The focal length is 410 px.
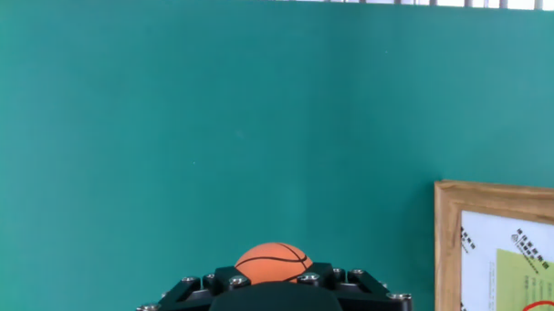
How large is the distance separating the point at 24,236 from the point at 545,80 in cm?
63.3

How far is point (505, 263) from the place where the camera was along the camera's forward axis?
398 mm

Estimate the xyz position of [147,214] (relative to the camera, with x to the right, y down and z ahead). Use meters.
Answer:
(-0.153, 0.070, 0.485)

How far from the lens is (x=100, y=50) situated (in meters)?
0.483

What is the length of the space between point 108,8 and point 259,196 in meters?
0.279

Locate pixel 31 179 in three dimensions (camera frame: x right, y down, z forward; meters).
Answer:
(-0.288, 0.028, 0.486)

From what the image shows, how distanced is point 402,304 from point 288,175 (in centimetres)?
34.8

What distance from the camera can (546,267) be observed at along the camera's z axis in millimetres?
359

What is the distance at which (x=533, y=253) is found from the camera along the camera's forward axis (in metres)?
0.370

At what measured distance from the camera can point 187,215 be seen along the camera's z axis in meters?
0.485

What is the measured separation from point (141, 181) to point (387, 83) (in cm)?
30.7

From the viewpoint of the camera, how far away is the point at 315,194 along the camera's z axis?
0.482 metres

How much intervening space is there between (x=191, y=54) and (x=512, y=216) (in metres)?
0.377

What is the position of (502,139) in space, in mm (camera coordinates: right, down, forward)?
(259, -19, 476)

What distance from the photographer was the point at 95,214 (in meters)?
0.486

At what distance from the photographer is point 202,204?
0.484 meters

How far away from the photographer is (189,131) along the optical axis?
1.583ft

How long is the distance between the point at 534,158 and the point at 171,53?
43.6 cm
